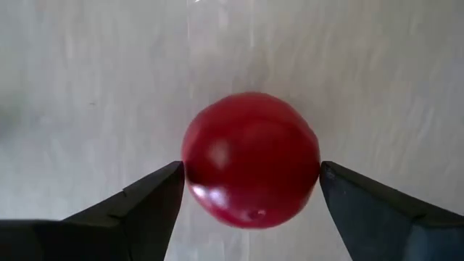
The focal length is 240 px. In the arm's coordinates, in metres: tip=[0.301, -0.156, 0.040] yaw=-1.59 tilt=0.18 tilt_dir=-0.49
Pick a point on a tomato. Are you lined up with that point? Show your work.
Tomato: pixel (250, 147)
Where the gripper would land: (255, 173)
Offset right in the image: about -0.003 m
Offset up in the image: about 0.015 m
Image right, in the arm's axes = (cos(yaw), sin(yaw)) = (cos(-1.59), sin(-1.59)) = (-0.019, -1.000)
Image up, in the arm's axes = (-sin(yaw), cos(yaw)) = (1.000, -0.019)
Move = offset right * image right + offset up * image up = -0.003 * (-0.019, -1.000) + 0.015 * (1.000, -0.019) = (0.015, 0.003) m
Goal = tip + move = (0.301, -0.156) + (0.015, 0.003) = (0.316, -0.153) m
Distance to move = sqrt(0.015^2 + 0.003^2) = 0.015 m
Lined up (within 0.02 m)? 0.015 < 0.02, so yes
